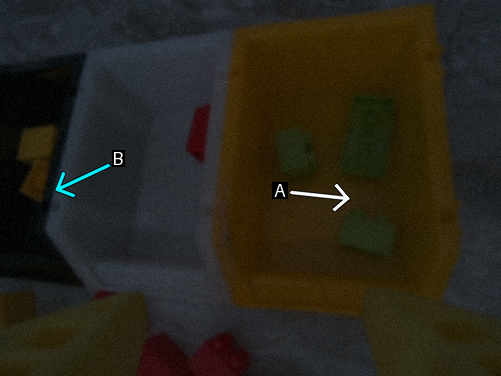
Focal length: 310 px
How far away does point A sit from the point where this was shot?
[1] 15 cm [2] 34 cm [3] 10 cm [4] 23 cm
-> [4]
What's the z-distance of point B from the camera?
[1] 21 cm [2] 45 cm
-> [1]
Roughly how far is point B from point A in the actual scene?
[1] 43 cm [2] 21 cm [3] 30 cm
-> [2]
